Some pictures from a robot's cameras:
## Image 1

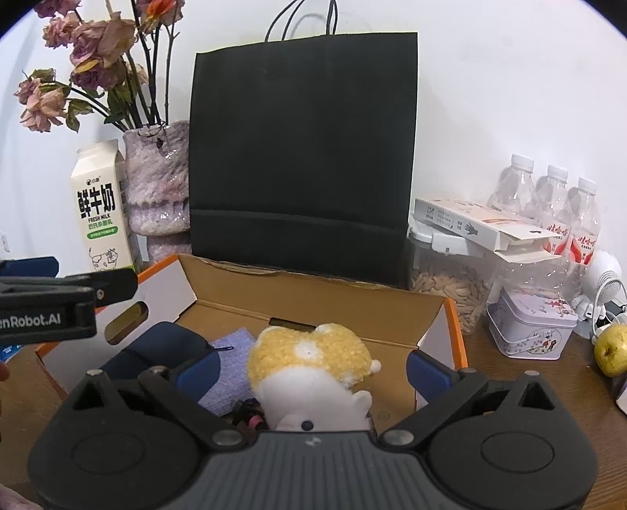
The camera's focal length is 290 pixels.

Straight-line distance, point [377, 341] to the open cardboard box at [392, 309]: 4.5 centimeters.
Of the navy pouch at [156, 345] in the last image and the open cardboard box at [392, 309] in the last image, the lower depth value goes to the navy pouch.
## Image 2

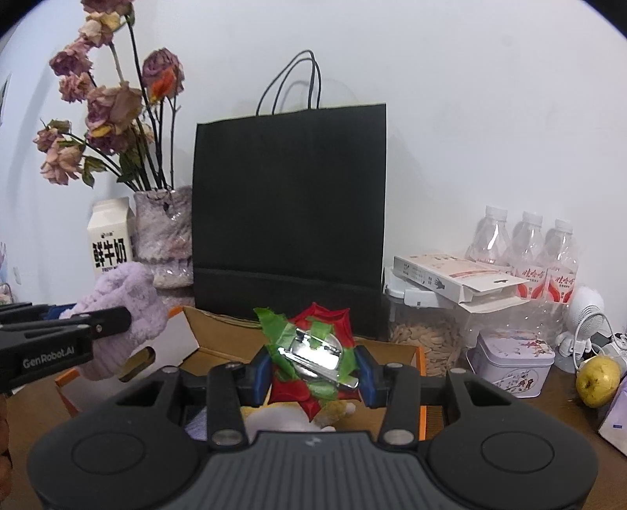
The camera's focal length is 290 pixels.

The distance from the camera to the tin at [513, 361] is 27.7 centimeters.
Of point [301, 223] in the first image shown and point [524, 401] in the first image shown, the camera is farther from point [301, 223] in the first image shown.
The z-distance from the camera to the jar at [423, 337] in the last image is 33.1 centimeters.
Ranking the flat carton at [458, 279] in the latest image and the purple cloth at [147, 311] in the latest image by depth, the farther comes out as the flat carton.
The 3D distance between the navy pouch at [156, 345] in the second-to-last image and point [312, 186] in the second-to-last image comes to 21.5 centimeters.
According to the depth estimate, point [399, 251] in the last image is 41.5 centimeters from the camera.
